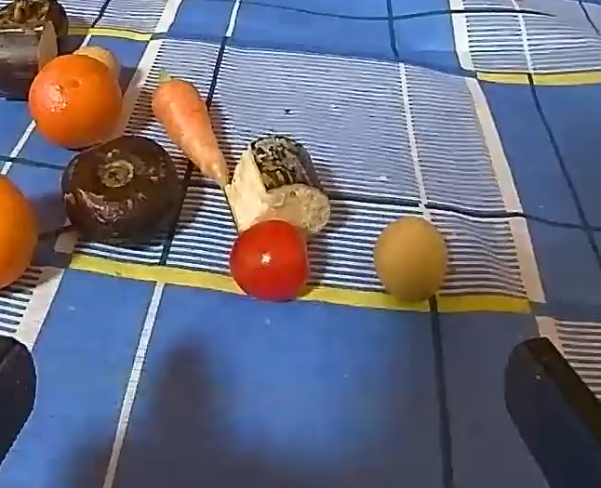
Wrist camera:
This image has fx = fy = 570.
> dist the surface at (356, 209) to the surface at (342, 45)?
approx 5.0 inches
> I'd like to know which is nearer the camera: the surface at (384, 222) or the surface at (205, 423).
The surface at (205, 423), it seems.
> Give the depth of the surface at (342, 45) relative to the camera.
I'd estimate 12.0 inches.
> Is the surface at (302, 437) nearer to the camera than the surface at (411, 61), or the other way round?
It looks like the surface at (302, 437) is nearer.
